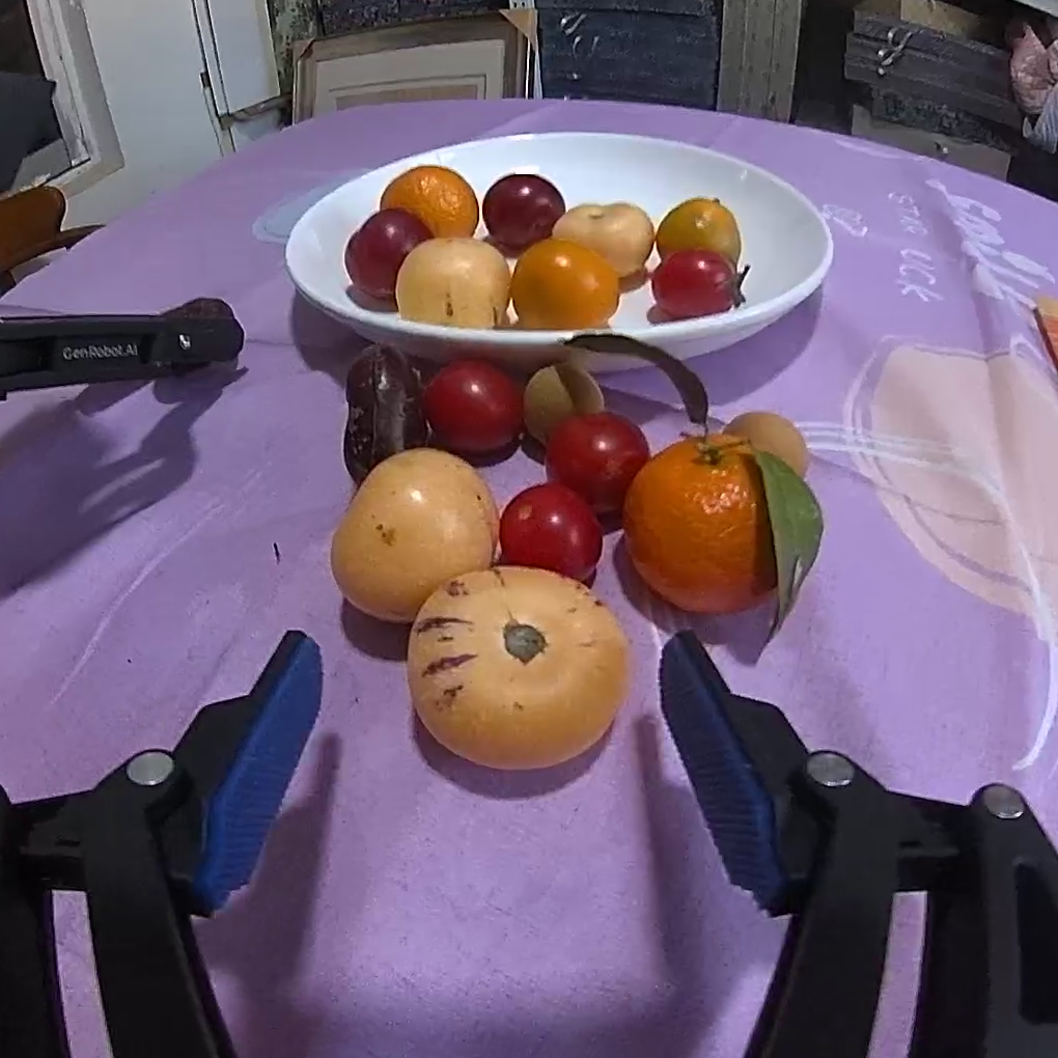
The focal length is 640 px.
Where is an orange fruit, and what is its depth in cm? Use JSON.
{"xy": [696, 514], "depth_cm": 14.1}
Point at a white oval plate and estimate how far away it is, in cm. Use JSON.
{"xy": [783, 229], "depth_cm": 27.2}
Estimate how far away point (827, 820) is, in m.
0.063
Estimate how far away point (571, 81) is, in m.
1.194
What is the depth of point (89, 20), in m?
0.881
